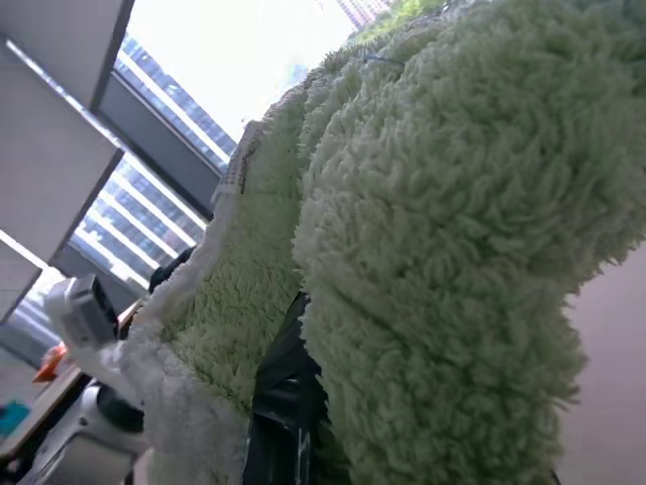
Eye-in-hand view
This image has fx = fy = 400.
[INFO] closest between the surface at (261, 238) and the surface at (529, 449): the surface at (529, 449)
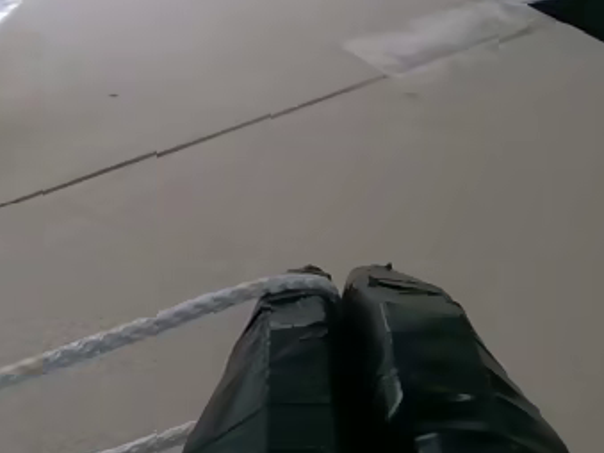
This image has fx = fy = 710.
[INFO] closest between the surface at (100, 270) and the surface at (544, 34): the surface at (100, 270)
